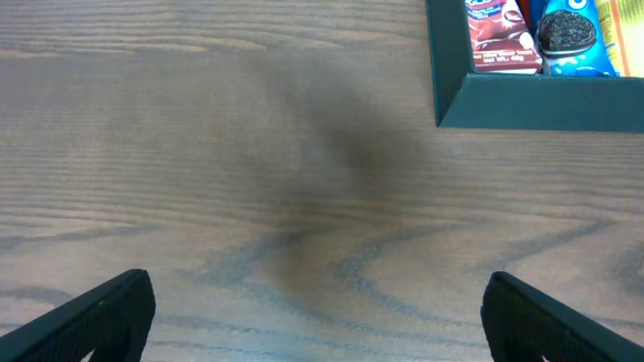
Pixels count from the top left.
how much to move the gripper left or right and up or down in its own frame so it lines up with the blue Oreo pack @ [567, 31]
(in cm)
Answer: 18.8 cm to the right, 4.4 cm up
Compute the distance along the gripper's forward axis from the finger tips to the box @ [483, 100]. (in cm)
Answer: about 20.4 cm
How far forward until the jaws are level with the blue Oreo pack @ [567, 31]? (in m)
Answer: about 0.211 m
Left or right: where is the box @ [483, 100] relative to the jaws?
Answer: right
